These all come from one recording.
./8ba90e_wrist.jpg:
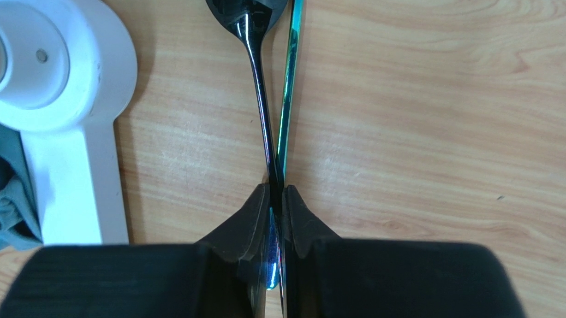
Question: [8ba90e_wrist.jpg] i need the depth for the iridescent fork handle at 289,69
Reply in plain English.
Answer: Approximately 135 mm.

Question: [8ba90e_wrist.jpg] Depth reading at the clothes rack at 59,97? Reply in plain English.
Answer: Around 106 mm.

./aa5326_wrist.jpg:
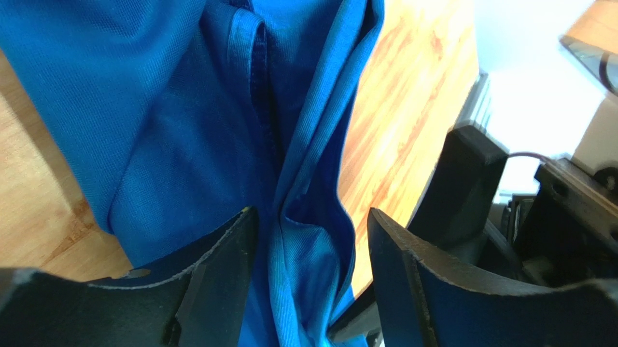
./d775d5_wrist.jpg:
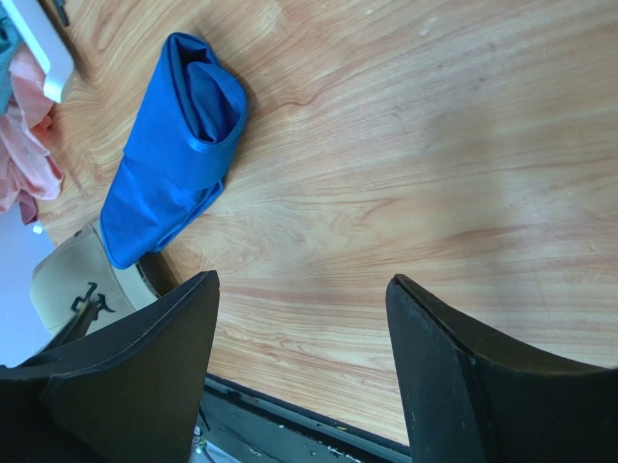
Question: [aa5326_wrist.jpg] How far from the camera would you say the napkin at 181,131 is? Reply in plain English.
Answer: That's 119 mm.

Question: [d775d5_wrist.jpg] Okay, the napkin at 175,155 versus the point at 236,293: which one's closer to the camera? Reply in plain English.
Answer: The napkin at 175,155, I think.

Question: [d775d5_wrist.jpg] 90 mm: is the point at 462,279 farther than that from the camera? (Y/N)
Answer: Y

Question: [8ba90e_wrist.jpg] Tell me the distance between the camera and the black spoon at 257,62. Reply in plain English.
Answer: 131 mm, roughly.

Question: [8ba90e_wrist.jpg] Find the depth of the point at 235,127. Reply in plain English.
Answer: I'd say 143 mm.

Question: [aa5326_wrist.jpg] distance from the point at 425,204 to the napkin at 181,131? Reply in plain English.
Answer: About 103 mm, straight-line.

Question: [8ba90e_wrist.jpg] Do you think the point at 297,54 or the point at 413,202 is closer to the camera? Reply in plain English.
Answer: The point at 297,54 is closer to the camera.

